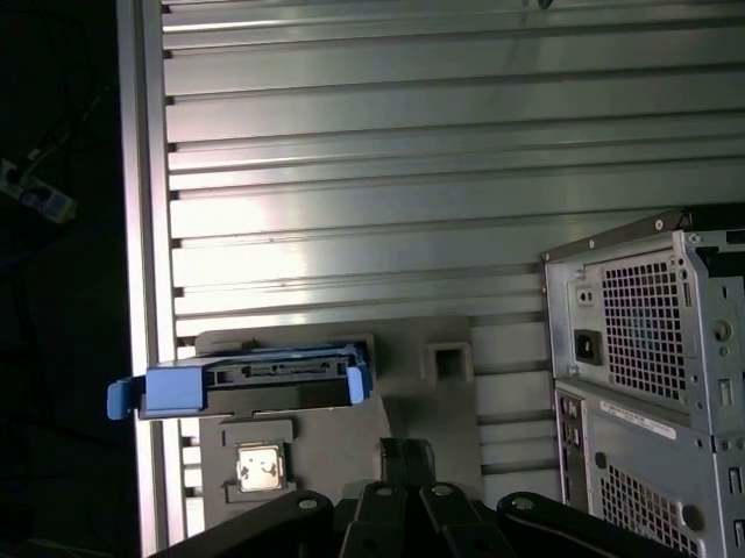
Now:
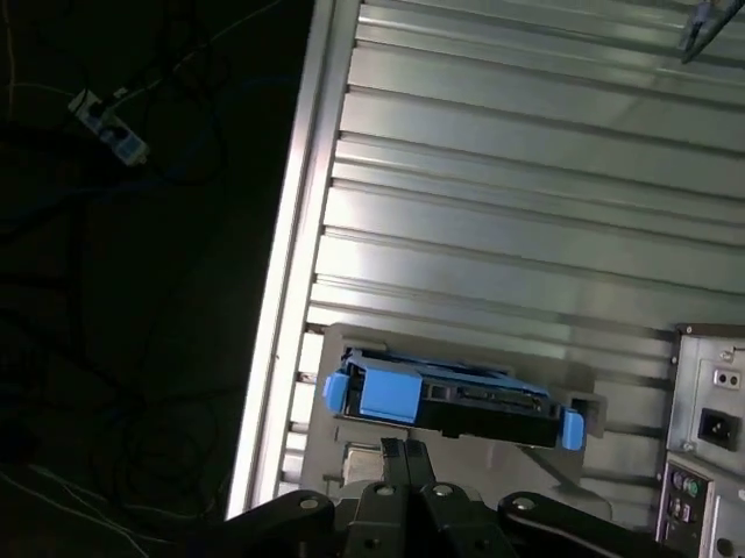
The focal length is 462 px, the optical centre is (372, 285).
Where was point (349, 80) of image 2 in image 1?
[168, 92]
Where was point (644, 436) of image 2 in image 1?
[534, 371]
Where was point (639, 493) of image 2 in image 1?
[543, 427]
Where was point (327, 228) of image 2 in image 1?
[181, 241]
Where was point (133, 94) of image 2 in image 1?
[46, 153]
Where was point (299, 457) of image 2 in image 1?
[197, 470]
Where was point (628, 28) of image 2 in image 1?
out of view
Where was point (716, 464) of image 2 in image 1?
[591, 381]
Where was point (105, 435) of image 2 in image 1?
[99, 492]
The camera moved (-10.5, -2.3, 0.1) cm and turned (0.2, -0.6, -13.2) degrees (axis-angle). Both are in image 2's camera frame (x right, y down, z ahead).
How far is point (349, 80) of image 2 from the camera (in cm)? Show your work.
Same point in image 1: (168, 92)
Lens distortion: small
Corrected for the turn = (168, 92) rotated by (-0.2, 0.6, 13.2) degrees = (223, 54)
Disparity in x = 223 - 349 = -126 px
Pixels from centre = 223 - 372 = -149 px
Depth = (focal length × move right - pixels from centre × move ahead) / disparity = (462 × (-10.5) - (-149) × 0.1) / (-126) = (-4851 - (-14.9)) / (-126) = -4836.1 / (-126) = 38.4 cm
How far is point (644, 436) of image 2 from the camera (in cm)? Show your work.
Same point in image 1: (534, 371)
Lens distortion: small
Corrected for the turn = (534, 371) rotated by (-0.2, 0.6, 13.2) degrees = (515, 408)
Disparity in x = 515 - 644 = -129 px
Pixels from centre = 515 - 372 = 143 px
Depth = (focal length × move right - pixels from centre × move ahead) / disparity = (462 × (-10.5) - 143 × 0.1) / (-129) = (-4851 - 14.3) / (-129) = -4865.3 / (-129) = 37.7 cm
